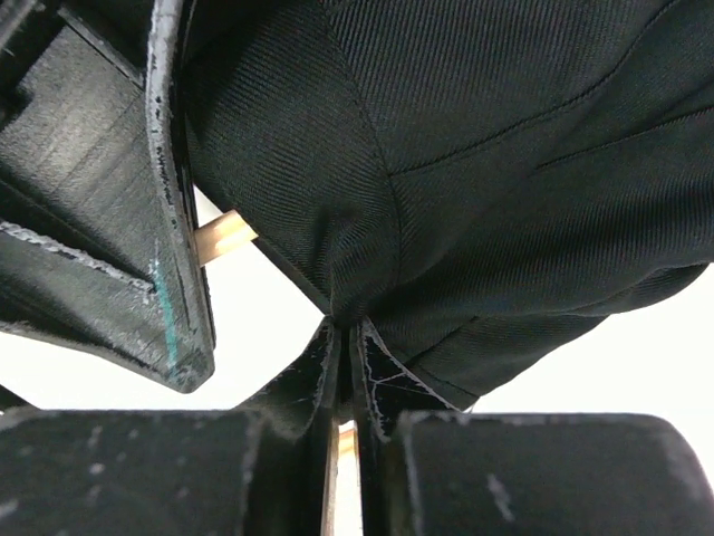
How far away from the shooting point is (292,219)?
13.5 cm

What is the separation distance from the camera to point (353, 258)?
144 millimetres

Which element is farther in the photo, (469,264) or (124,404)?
(124,404)

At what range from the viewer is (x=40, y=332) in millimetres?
106

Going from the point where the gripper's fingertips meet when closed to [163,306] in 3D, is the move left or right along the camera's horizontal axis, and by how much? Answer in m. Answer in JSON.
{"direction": "left", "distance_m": 0.043}

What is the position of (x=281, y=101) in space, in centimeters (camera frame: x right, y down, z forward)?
(-1.9, -4.1, 11.8)

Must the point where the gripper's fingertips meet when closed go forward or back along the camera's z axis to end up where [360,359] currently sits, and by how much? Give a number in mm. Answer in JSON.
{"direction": "back", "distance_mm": 46}

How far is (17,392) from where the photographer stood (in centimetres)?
19.9

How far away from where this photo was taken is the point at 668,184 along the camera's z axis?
160 mm

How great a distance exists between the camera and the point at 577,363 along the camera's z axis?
0.702 ft

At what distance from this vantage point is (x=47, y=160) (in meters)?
0.09

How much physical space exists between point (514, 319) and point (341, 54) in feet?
0.39

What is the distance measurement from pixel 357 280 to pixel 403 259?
16 mm

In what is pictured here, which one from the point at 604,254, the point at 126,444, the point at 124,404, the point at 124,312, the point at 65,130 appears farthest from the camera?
the point at 124,404

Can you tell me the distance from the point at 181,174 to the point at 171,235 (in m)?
0.01

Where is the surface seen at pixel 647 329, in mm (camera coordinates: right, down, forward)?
(128, 27, 212)

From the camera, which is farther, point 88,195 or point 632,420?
point 88,195

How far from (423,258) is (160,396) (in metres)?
0.13

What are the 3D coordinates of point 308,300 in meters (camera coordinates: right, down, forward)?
(-0.020, 0.013, 0.196)

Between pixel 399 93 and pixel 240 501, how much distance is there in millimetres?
110

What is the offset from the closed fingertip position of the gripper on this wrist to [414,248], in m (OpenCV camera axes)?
(0.022, -0.023, 0.001)

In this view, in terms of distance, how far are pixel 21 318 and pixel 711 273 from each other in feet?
0.81

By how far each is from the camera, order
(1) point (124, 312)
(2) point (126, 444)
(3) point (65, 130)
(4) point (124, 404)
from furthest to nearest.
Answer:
(4) point (124, 404) > (1) point (124, 312) > (3) point (65, 130) > (2) point (126, 444)

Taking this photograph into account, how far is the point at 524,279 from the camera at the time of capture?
16.7cm

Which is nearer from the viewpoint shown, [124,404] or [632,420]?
[632,420]

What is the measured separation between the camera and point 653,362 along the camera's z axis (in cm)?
21.7

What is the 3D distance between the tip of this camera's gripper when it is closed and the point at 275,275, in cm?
5.4
